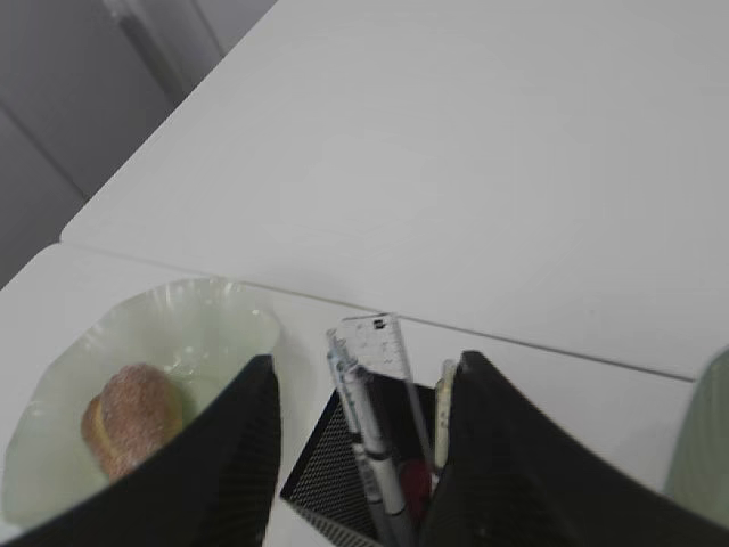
**Question:** Distance the end effector must still advance to draw level with the ruler at (387, 349) (cm)? Round it.
**Answer:** 13

**Question:** Should the end effector go left or right so it's aligned with the ruler at (387, 349)?
**Answer:** right

